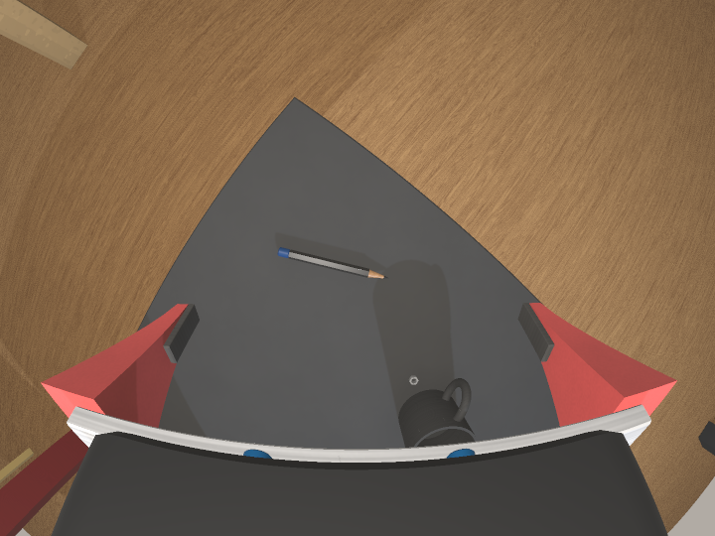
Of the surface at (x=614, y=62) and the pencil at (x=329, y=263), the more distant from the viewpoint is the surface at (x=614, y=62).
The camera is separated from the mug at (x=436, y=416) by 31.8 centimetres.
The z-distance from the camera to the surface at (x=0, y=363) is 113.8 centimetres.
